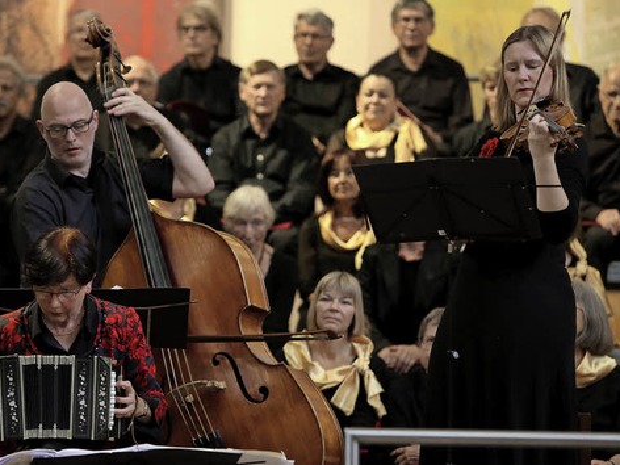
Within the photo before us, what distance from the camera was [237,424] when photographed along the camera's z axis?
9.88 m

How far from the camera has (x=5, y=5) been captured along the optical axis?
2043 centimetres

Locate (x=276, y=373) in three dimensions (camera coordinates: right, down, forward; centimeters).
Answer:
(-11, 46, 998)

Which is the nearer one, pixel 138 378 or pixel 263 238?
pixel 138 378

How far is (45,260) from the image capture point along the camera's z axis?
8.48 meters

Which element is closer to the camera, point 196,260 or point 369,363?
point 196,260

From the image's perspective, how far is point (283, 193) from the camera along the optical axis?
1664 centimetres

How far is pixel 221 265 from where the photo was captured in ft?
33.3

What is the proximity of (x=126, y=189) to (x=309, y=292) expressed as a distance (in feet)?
16.9

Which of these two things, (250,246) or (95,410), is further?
(250,246)

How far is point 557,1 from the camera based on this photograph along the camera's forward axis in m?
20.4

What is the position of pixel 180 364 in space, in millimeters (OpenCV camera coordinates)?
(-420, 429, 9948)

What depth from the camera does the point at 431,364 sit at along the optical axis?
9.11 metres

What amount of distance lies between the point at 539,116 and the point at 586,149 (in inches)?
21.4

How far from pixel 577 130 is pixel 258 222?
631 cm

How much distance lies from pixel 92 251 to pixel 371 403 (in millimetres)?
4403

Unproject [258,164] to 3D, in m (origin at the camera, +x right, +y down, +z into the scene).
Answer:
(-0.28, -0.37, 16.67)

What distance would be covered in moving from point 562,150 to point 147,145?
765 cm

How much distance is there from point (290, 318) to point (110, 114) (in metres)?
5.80

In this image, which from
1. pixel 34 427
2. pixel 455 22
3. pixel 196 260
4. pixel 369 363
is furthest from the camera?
pixel 455 22

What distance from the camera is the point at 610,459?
12.2m

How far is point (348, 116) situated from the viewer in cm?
1747

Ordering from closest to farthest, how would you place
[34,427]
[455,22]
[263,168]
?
[34,427]
[263,168]
[455,22]
